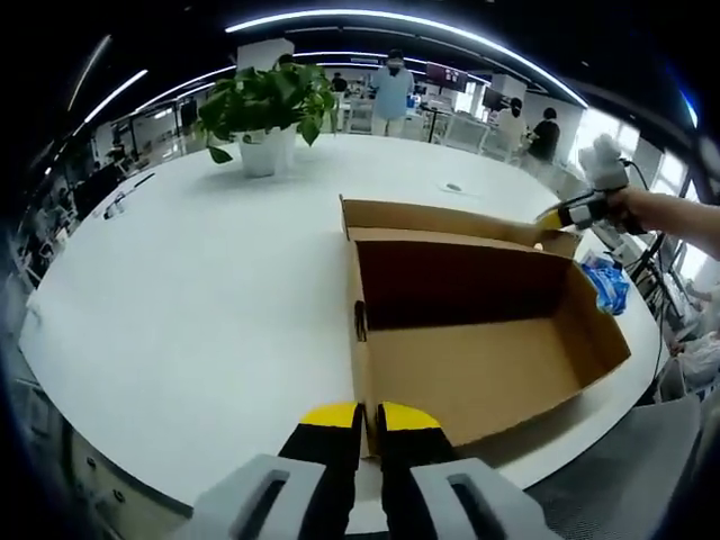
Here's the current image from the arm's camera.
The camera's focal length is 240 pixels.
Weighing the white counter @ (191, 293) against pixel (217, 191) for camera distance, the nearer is the white counter @ (191, 293).
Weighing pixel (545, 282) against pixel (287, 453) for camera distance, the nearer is pixel (287, 453).
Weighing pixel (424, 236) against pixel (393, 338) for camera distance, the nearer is pixel (393, 338).
